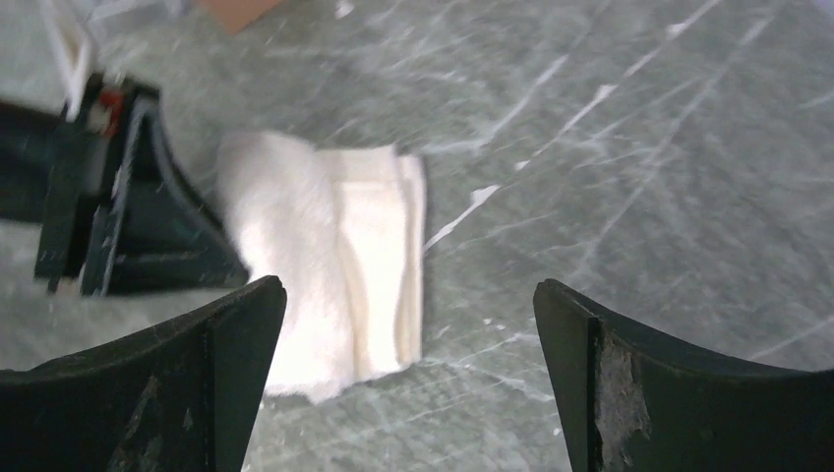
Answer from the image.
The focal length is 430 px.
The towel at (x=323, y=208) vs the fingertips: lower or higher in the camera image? Higher
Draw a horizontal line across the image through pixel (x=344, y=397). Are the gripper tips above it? Yes
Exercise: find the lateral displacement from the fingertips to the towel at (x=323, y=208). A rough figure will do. 6 centimeters left
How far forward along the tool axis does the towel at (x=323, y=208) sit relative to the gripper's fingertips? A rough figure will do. About 12 centimeters
